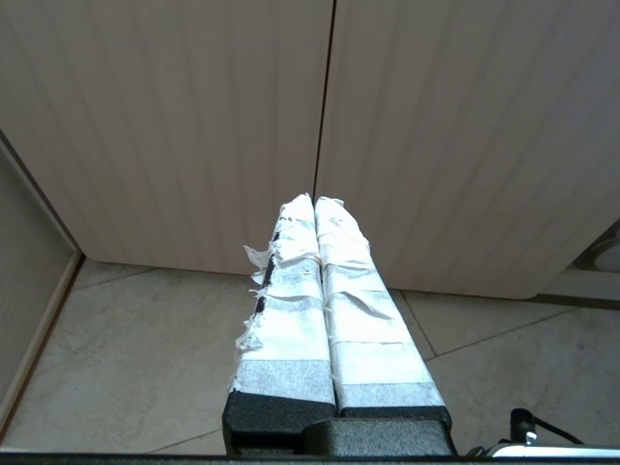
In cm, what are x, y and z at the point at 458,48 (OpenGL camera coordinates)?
(13.9, 17.4, -41.2)

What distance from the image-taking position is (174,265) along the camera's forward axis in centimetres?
78.4

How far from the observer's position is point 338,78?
17.47 inches

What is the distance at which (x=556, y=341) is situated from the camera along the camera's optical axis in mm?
816

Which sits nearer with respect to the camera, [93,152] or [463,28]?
[463,28]

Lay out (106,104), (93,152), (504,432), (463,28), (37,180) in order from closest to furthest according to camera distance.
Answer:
(463,28)
(106,104)
(93,152)
(37,180)
(504,432)

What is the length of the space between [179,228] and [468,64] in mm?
479

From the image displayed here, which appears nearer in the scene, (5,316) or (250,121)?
(250,121)

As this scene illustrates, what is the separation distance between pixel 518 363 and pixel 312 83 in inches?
25.07

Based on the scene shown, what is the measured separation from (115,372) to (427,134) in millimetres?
634

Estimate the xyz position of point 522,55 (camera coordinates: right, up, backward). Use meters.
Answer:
(0.199, 0.167, -0.417)

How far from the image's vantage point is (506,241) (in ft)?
2.17

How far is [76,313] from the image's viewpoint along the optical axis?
77.3cm

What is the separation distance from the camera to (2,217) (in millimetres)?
603

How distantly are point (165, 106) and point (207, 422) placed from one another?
0.50m

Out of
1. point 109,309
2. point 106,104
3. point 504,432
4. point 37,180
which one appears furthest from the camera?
point 109,309

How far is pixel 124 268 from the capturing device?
0.84 metres

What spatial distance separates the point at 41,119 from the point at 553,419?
89.9cm

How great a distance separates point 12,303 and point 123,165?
31.7 centimetres

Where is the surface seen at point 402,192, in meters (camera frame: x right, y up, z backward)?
(0.122, 0.054, -0.584)

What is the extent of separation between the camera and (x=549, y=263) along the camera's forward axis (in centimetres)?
70.4

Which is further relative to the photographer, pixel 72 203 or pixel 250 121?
pixel 72 203

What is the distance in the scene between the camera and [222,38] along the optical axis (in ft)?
1.35
